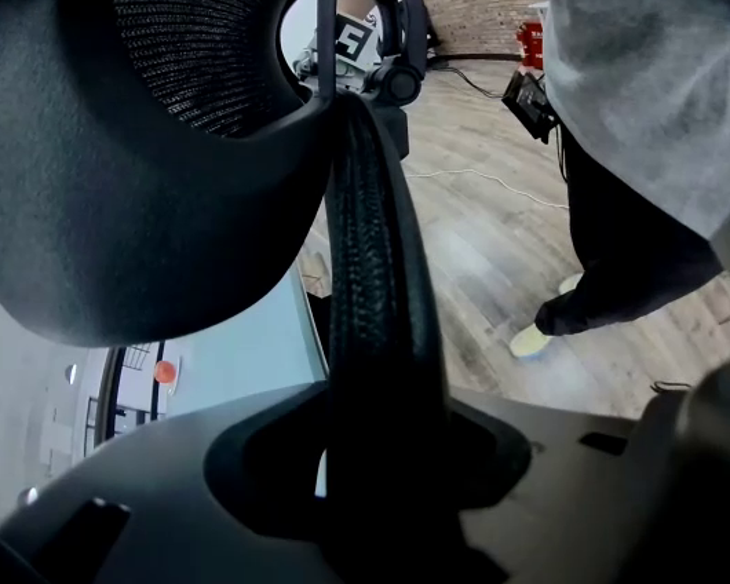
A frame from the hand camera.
Prompt: distance point (x=456, y=273) and point (x=441, y=265)
In cm, please. Roughly is fine. Answer in a sentence.
Response: From point (x=456, y=273) to point (x=441, y=265) it is 10cm.

Prompt: What's the distance from my viewpoint to point (x=445, y=230) (cm)? Roughly is fine. Answer in a sentence.
Response: Point (x=445, y=230) lies at roughly 111cm from the camera.

Prompt: Point (x=441, y=265) is how far from the camera (cm)? Roughly is fine. Answer in a sentence.
Response: Seen from the camera, point (x=441, y=265) lies at a depth of 105cm.

Prompt: How far off is point (x=456, y=273) from whoever took this picture (cm)? Roughly is fine. Answer in a sentence.
Response: Relative to the camera, point (x=456, y=273) sits at a depth of 99cm.

